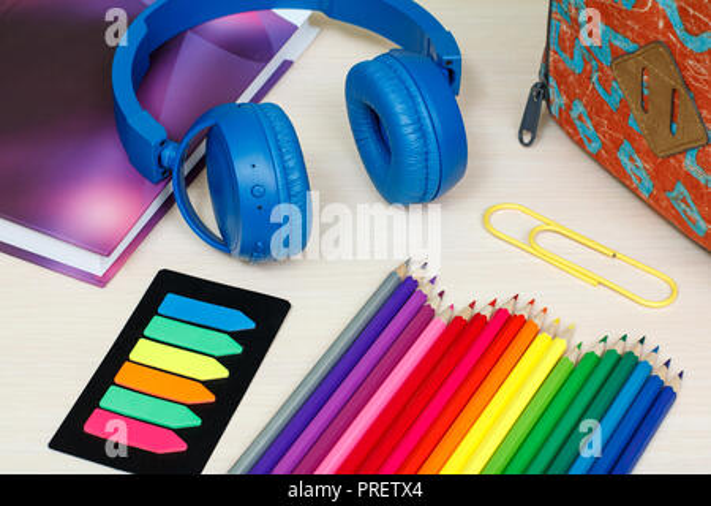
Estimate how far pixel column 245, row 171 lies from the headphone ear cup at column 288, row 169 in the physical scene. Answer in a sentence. The headphone ear cup at column 288, row 169 and pixel column 245, row 171 sit about 2 centimeters from each other.
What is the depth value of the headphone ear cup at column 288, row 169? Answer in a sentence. Looking through the camera, the headphone ear cup at column 288, row 169 is about 68 centimeters away.
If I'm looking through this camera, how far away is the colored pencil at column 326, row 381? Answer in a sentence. The estimated depth of the colored pencil at column 326, row 381 from the camera is 67 centimeters.
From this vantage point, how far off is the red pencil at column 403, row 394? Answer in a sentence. The camera depth at the red pencil at column 403, row 394 is 66 centimeters.
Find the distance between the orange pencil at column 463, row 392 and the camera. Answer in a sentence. The orange pencil at column 463, row 392 has a depth from the camera of 66 centimeters.
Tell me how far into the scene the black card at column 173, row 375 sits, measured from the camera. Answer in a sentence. The z-distance from the camera to the black card at column 173, row 375 is 68 centimeters.
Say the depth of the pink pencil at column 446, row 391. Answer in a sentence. In camera coordinates, the pink pencil at column 446, row 391 has a depth of 66 centimeters.
